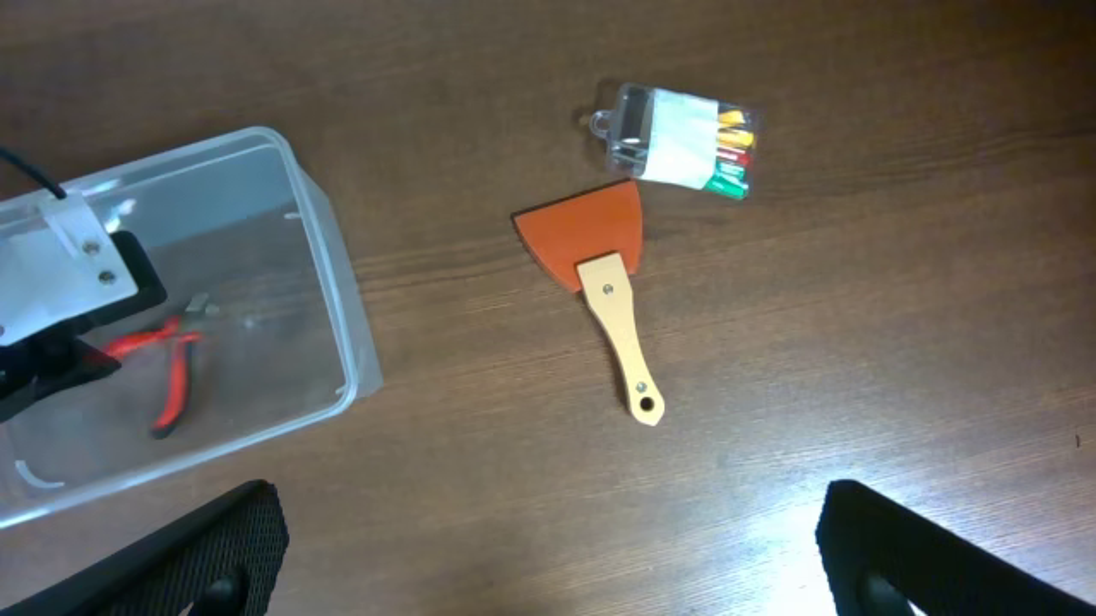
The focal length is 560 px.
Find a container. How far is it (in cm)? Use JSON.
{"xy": [223, 207], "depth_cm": 41.1}
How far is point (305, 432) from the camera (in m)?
0.42
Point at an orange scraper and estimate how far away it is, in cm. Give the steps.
Pixel: (579, 231)
Edges: (573, 197), (642, 423)
Apparent span = √((642 - 573)² + (423 - 197)²) = 236 px
Physical span ≈ 17.9 cm
Depth = focal length · physical span / apparent span = 560 · 17.9 / 236 = 42.5 cm
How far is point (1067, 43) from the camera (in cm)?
45.7
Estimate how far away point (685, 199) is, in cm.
44.0
